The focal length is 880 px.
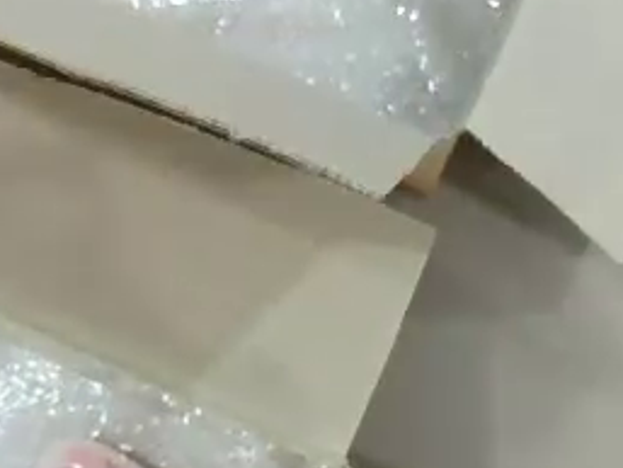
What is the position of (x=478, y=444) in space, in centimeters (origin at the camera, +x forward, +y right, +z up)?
(41.8, 8.3, -10.2)

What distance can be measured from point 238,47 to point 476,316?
0.185 metres

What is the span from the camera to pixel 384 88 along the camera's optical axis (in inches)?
17.73

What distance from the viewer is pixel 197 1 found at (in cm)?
46.4

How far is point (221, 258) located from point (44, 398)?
0.145 m

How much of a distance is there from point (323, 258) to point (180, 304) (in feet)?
0.207

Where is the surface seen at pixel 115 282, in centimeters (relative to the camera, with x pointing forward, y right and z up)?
(36.7, -8.3, -2.0)

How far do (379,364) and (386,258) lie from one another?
4.4 cm

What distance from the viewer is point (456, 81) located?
1.470 ft

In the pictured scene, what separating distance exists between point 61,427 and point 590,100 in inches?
11.90

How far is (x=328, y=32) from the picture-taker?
1.500ft

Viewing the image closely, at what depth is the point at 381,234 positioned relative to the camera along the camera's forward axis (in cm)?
35.5

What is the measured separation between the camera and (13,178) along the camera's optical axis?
374mm

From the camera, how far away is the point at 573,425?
0.418m

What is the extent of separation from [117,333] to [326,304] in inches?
3.48

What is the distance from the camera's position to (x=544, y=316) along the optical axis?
0.429 metres

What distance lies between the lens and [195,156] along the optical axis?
14.61 inches

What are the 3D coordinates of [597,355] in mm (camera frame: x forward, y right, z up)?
(424, 144, -58)

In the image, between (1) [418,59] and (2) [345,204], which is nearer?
(2) [345,204]
